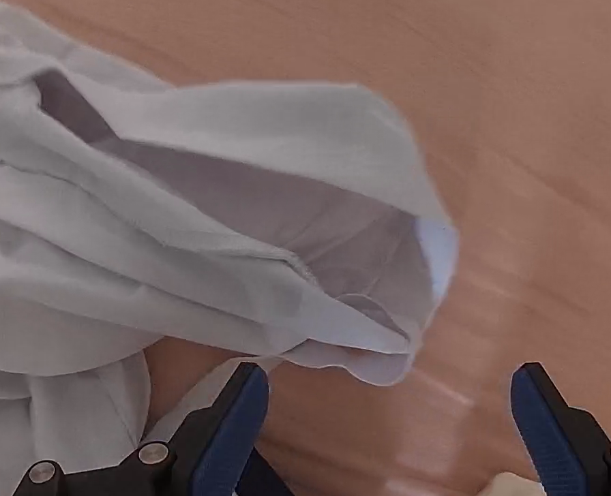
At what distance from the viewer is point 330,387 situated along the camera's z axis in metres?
0.170

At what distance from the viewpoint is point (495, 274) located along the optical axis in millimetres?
181

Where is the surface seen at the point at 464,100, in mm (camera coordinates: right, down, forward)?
(76, -74, 189)

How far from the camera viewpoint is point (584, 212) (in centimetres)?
18.9

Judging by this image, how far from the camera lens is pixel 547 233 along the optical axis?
18.6 cm

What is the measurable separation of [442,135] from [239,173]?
98 millimetres

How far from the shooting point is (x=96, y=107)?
13.7 cm

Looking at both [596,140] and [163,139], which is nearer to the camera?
[163,139]

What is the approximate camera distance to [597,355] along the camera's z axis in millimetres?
181

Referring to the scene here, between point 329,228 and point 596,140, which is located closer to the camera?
point 329,228

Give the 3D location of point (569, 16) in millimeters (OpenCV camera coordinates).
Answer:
(162, -156, 203)

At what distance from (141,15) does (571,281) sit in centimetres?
26.1

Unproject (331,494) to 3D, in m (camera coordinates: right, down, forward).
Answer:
(0.007, 0.109, 0.165)

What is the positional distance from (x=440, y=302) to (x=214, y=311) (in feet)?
0.314

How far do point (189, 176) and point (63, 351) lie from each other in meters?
0.077

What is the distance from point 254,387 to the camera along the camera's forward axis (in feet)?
0.344

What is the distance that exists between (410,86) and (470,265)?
9.0 centimetres

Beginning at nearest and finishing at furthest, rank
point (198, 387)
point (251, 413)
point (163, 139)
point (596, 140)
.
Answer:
point (251, 413)
point (163, 139)
point (198, 387)
point (596, 140)

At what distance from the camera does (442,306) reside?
177mm

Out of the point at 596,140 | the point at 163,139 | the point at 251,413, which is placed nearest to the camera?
the point at 251,413

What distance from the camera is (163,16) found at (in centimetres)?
18.1

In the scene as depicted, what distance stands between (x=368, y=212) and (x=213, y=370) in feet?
0.298

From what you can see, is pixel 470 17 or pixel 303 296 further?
pixel 470 17
